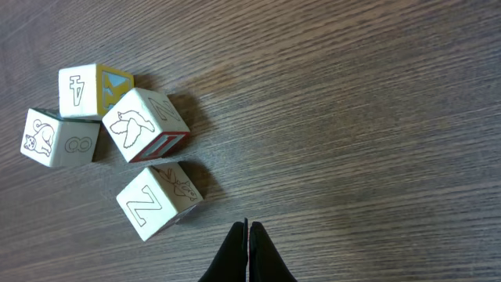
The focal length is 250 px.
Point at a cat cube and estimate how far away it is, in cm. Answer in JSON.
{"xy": [57, 137], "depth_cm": 15.4}
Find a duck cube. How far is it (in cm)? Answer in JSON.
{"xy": [149, 124], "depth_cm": 13.3}
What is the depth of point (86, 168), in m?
0.186
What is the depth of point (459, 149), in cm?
11.7
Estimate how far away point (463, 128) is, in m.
0.116
